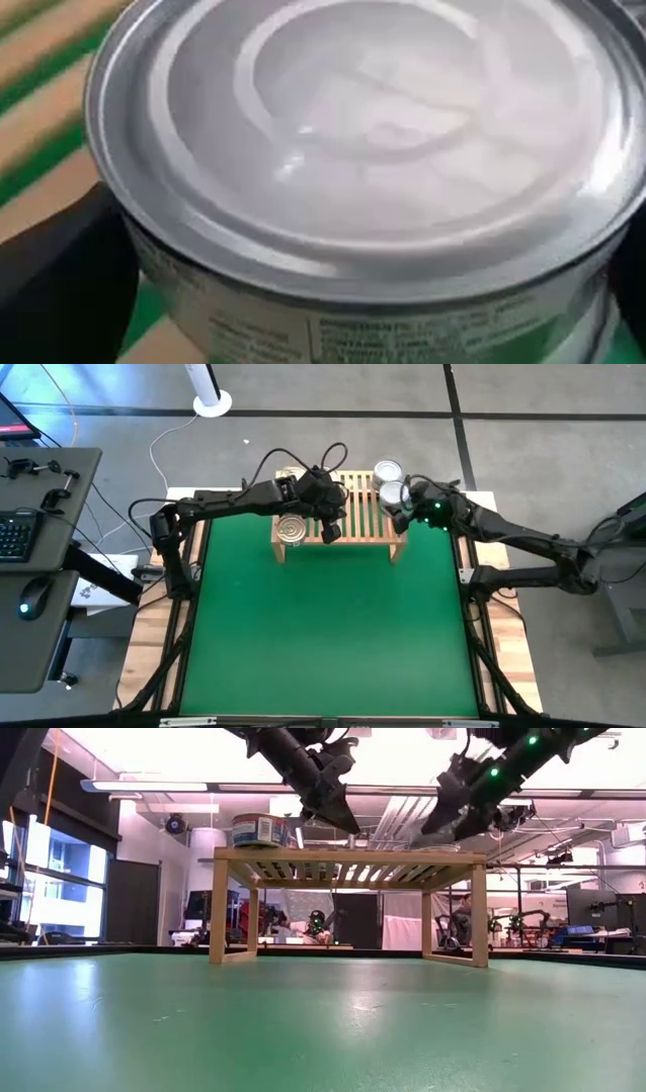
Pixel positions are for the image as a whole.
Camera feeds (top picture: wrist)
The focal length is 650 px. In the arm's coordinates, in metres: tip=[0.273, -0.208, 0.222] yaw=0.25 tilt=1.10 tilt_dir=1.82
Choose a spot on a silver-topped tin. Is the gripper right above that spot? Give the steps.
Silver-topped tin: at (376, 141)
Going straight down, the gripper lands at: (374, 206)
Gap right in the picture ≈ -0.003 m
Gap up in the picture ≈ -0.007 m, ignoring height (the point only appears above the landing spot because of the viewpoint)
Picture right, in the arm's axes = (cos(yaw), sin(yaw)) = (cos(0.25), sin(0.25)) = (0.969, 0.247)
Picture up, in the arm's axes = (-sin(yaw), cos(yaw)) = (-0.247, 0.969)
Move = gap right × picture right + gap up × picture up = -0.003 × (0.969, 0.247) + (-0.007) × (-0.247, 0.969) = (-0.001, -0.008) m
Goal = tip + move = (0.273, -0.208) + (-0.001, -0.008) = (0.272, -0.216) m
Distance to move = √((-0.001)² + (-0.008)²) = 0.008 m
Lined up (within 0.02 m)? 0.008 < 0.02, so yes
